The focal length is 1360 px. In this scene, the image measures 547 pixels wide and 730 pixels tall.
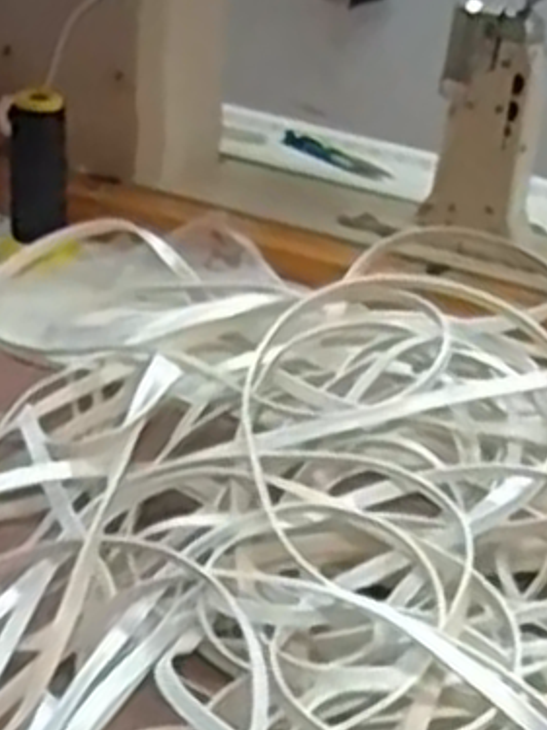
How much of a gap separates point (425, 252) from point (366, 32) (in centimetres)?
141.2

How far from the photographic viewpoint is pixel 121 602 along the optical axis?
2.267ft

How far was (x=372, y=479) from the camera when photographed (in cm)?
74.7

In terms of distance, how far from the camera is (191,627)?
69.1cm

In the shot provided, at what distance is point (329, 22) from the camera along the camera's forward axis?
2278 mm

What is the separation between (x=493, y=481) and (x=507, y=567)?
4.9 centimetres

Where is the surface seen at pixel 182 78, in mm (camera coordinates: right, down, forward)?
(-71, -224, 1081)

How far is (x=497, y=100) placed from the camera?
96.6cm

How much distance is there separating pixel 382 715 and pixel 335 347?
0.935 feet

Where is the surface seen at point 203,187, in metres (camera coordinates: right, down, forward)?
(-0.056, -0.143, 1.112)

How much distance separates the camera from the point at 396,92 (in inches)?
91.73

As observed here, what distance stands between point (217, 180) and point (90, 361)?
34.3cm

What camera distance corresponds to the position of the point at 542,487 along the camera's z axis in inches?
28.04

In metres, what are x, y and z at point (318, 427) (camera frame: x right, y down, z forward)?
(0.025, 0.035, 0.749)

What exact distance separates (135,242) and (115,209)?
0.184ft

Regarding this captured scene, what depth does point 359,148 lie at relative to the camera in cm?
121.3

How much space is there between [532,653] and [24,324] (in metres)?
0.409

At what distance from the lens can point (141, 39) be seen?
1.026 m
